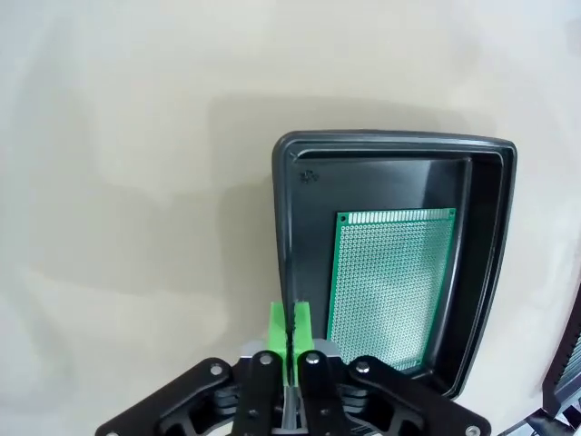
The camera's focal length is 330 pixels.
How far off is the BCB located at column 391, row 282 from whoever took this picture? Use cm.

17.9 cm

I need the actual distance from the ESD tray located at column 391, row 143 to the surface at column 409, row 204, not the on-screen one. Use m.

0.048 m

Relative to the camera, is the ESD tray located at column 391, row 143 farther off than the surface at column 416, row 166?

nope

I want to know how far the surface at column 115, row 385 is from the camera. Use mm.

175 mm

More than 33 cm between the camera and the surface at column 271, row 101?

nope

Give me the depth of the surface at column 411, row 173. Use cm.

15.7 cm

